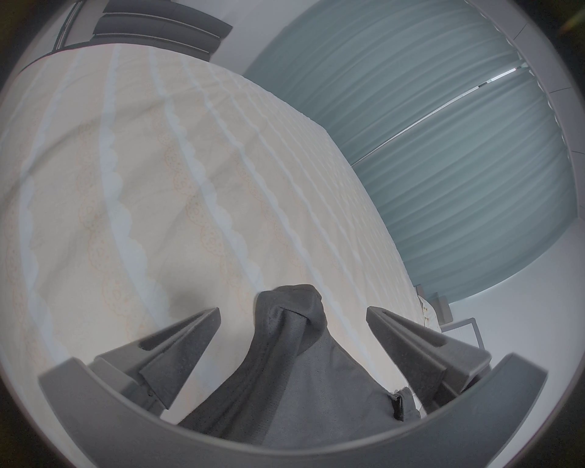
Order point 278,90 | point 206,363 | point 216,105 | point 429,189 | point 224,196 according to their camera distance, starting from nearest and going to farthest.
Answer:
point 206,363 < point 224,196 < point 216,105 < point 429,189 < point 278,90

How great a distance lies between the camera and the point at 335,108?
3.553 feet

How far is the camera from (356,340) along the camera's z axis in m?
0.191

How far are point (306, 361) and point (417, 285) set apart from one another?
172.6 cm

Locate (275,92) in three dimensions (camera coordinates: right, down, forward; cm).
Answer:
(-15.9, -140.0, 124.4)

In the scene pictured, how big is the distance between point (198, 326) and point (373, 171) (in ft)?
4.587

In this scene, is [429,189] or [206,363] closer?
[206,363]

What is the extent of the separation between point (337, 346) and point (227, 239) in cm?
17.0

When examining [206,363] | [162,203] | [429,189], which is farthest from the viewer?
[429,189]

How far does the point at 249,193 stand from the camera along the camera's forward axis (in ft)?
0.558

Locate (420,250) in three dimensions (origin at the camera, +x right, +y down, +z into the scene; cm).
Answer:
(113.3, 15.2, 115.0)

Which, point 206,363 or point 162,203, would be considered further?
point 162,203

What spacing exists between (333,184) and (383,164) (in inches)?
39.09

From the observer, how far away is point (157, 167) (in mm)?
102

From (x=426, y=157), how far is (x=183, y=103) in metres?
1.440

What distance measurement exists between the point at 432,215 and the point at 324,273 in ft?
4.511

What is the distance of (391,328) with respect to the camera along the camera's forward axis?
0.061 metres

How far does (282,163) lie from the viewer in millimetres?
256

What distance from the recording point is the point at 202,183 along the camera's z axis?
0.130 metres

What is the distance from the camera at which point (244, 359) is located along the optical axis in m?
0.092

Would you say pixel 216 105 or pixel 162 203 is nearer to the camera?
pixel 162 203

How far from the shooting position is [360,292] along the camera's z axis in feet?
0.846

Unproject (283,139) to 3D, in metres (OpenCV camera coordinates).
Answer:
(-0.018, -0.205, 0.315)
